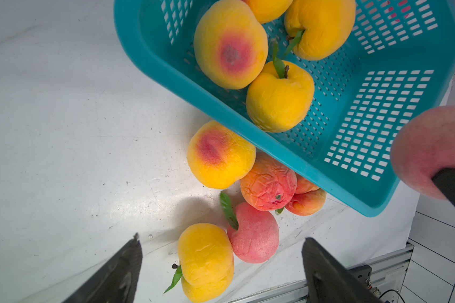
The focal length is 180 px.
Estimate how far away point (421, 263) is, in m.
0.495
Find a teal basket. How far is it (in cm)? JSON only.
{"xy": [383, 79], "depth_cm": 28.3}
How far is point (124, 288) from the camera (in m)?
0.082
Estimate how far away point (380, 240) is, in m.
0.453
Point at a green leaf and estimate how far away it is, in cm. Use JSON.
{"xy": [224, 197], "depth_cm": 26.2}
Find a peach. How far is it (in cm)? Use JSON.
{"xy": [231, 38], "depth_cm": 15.5}
